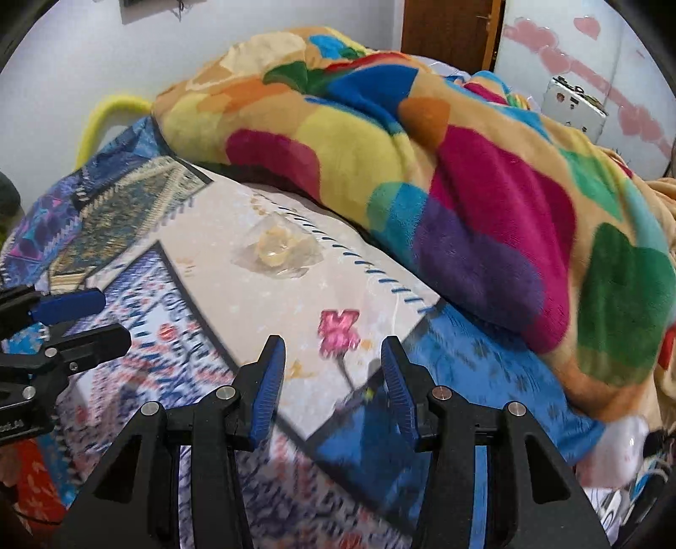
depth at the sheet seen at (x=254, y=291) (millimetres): 158
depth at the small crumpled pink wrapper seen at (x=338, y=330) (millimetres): 142
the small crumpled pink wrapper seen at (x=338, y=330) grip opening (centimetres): 2.2
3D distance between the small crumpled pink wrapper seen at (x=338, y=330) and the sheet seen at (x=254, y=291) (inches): 2.3
